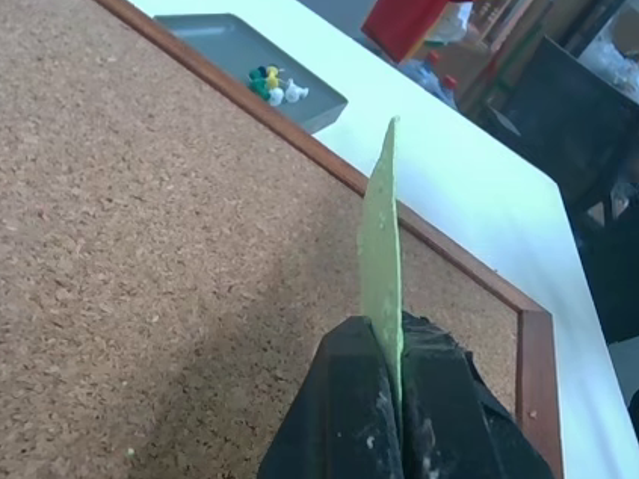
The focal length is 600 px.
Is it the case that the point at <23, 445> is closer to the camera than the point at <37, 142>? Reply YES or NO.
YES

If I'm looking through this camera, how far away is the point at <156, 200>?
The scene depth at the point at <156, 200> is 179 mm.

Identify whichever of the point at <461, 296> and the point at <319, 380> lies farther from the camera.
In this photo, of the point at <461, 296> and the point at <319, 380>, the more distant one is the point at <461, 296>.

If you measured from the camera, would the point at <257, 310> or the point at <426, 242> be closer?
Of the point at <257, 310> and the point at <426, 242>, the lower depth value goes to the point at <257, 310>.

Judging from the image, how far is the point at <37, 142> from the point at <257, 310>?
As the crow flies, the point at <37, 142> to the point at <257, 310> is 78 mm.

